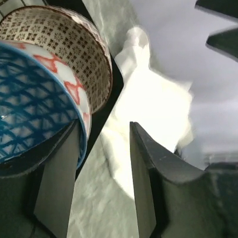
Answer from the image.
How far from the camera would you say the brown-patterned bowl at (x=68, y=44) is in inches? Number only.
7.6

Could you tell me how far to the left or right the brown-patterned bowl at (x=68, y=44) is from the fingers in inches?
left by 1.3

